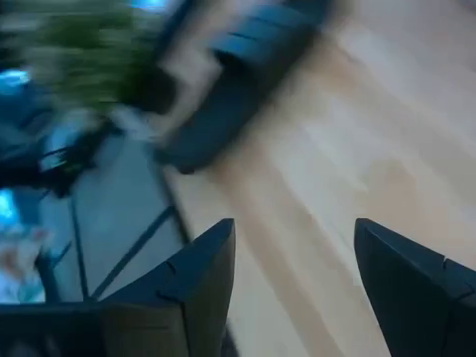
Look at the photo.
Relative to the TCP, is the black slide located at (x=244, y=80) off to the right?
Nope.
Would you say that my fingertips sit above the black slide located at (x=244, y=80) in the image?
Nope.
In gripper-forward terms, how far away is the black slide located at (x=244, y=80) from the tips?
0.291 m.
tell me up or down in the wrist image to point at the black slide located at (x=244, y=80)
Up.
